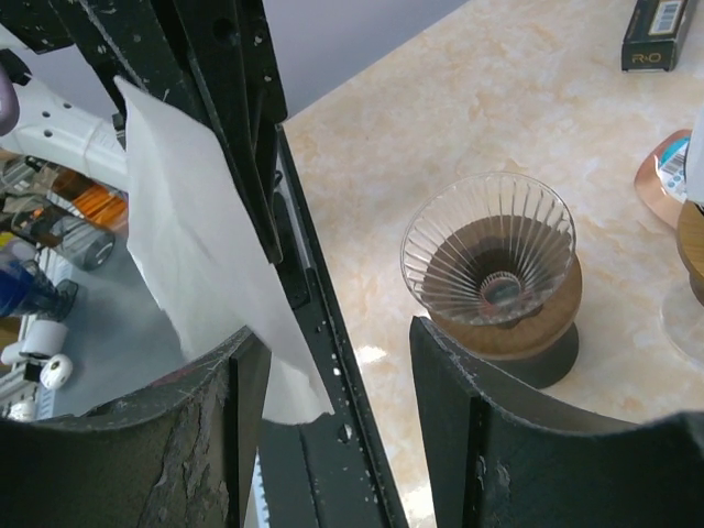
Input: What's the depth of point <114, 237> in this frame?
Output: Roughly 798 millimetres.
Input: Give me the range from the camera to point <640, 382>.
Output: Estimated at 342 millimetres.
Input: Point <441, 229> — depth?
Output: Approximately 277 millimetres.
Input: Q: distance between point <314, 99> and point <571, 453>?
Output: It comes to 796 millimetres.
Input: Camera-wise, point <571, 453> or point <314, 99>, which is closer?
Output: Point <571, 453>, it seems.
